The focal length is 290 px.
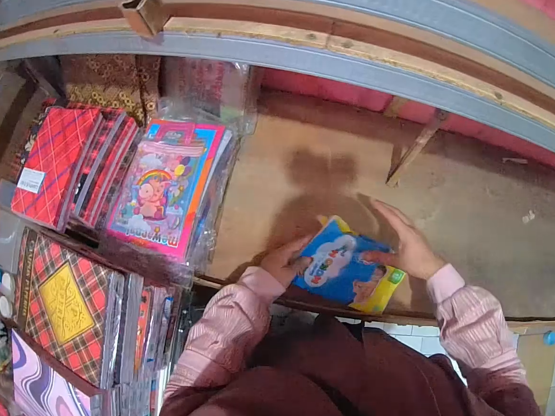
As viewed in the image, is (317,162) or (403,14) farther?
(317,162)

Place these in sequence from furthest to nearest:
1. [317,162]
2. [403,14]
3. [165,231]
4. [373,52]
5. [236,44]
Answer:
[317,162] → [165,231] → [236,44] → [373,52] → [403,14]

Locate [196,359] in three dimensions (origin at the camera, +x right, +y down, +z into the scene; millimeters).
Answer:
(-120, 208, 354)

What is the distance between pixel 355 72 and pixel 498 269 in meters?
0.62

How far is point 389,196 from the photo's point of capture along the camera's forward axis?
2.037 feet

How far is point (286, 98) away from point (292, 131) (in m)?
0.09

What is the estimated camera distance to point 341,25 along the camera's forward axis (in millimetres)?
220

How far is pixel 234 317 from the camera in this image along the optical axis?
387mm

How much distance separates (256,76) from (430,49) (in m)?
0.46

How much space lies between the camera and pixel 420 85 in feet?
0.71

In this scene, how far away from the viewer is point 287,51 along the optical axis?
226mm

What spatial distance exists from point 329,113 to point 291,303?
457 millimetres

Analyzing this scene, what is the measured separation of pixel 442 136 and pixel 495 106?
0.52m

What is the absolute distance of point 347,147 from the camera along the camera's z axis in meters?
0.67

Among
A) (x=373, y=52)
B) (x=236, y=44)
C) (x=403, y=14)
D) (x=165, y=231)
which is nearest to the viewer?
(x=403, y=14)

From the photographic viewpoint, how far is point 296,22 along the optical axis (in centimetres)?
22.8

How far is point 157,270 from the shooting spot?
534 mm

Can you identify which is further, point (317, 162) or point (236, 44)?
point (317, 162)

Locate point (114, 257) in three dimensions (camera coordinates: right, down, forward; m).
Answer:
(-0.346, 0.107, 0.536)

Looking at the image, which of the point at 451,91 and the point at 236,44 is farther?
the point at 236,44

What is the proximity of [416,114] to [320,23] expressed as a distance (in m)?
0.54

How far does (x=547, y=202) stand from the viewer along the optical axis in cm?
58.9

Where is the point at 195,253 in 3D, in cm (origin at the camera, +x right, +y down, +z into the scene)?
(-16.4, 9.0, 55.5)
